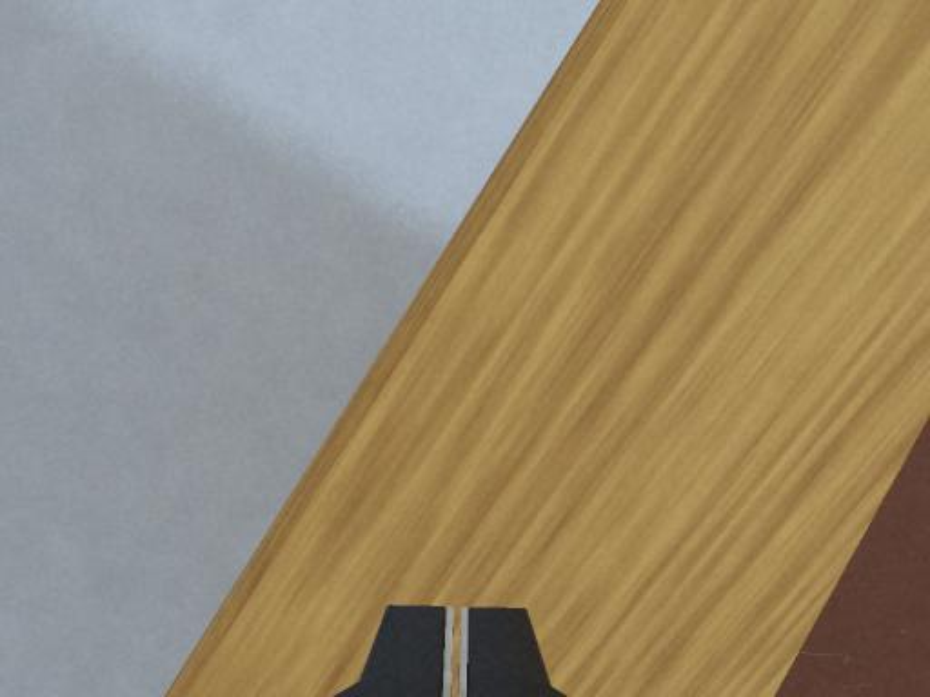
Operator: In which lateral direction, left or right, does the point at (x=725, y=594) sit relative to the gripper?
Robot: right
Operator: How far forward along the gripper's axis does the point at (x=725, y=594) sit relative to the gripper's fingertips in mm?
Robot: About 84 millimetres, forward only.
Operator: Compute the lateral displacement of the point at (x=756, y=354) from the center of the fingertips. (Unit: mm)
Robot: Approximately 65 millimetres to the right.
